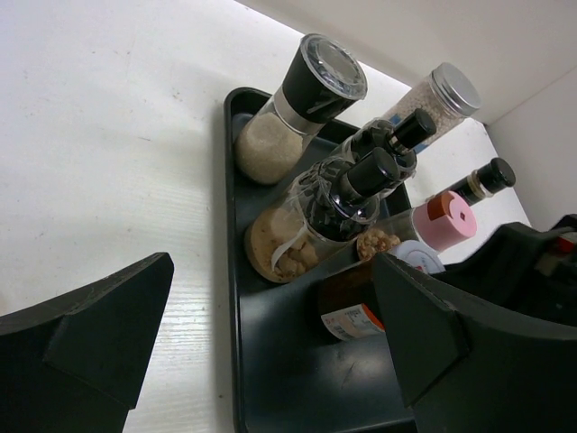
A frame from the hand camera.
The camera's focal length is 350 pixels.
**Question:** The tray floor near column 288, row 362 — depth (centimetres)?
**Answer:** About 28.1 centimetres.

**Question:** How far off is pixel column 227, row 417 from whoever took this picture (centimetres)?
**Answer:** About 24.0 centimetres.

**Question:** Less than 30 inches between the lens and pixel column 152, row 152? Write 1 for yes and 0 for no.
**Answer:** 1

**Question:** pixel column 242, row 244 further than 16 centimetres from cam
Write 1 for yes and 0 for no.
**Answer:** 1

